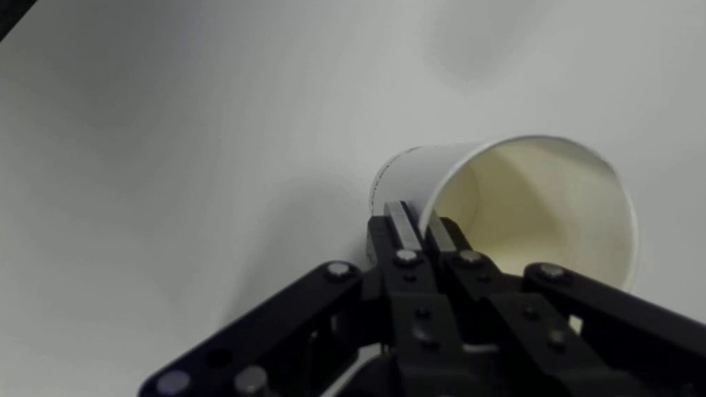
how far between the surface at [173, 55] and the surface at [191, 286] -> about 14.2 cm
What distance is there between the surface at [139, 157] and the surface at [313, 283]? -> about 22.1 cm
How far is the surface at [301, 40] from where the picture was taken? -> about 30.3 cm
